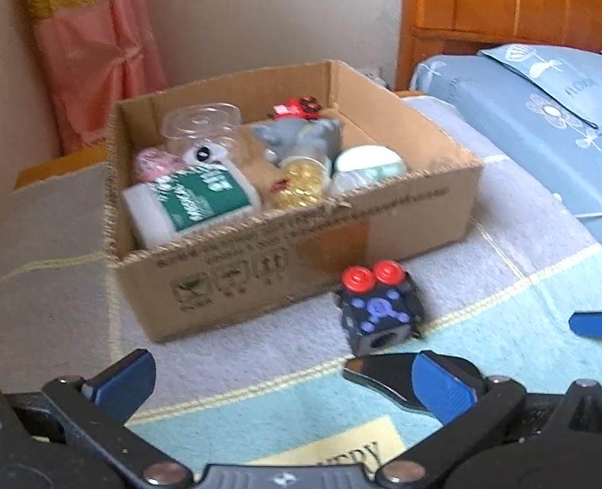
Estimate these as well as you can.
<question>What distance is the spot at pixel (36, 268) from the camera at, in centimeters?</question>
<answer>~29.0 cm</answer>
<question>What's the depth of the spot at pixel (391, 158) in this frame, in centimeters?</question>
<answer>~32.8 cm</answer>
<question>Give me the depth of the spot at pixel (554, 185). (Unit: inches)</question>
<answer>~25.5 in</answer>
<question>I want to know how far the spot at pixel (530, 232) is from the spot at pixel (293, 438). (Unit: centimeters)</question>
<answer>~27.1 cm</answer>
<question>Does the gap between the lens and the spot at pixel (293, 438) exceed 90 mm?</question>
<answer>yes</answer>
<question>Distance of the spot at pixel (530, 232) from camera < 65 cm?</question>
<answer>yes</answer>
